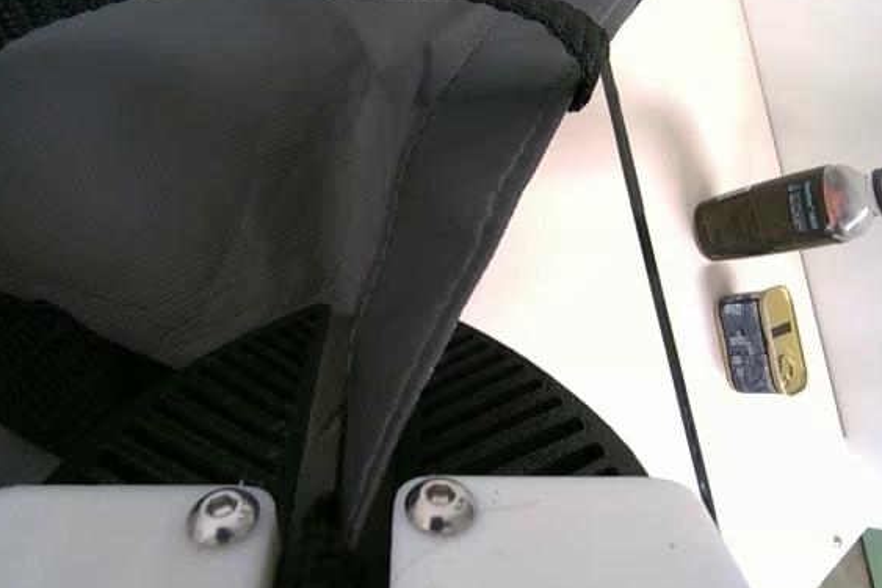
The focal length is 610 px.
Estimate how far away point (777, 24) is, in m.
0.690
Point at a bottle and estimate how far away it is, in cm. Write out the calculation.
Pixel: (829, 204)
Endpoints: (797, 175), (813, 247)
Span in the image = sqrt((813 - 797)^2 + (247 - 175)^2) = 74 px
Real span: about 6.2 cm
Distance from the camera = focal length * real span / span in the image = 610 * 6.2 / 74 = 51.1 cm
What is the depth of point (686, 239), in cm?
57.0
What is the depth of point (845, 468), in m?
0.689
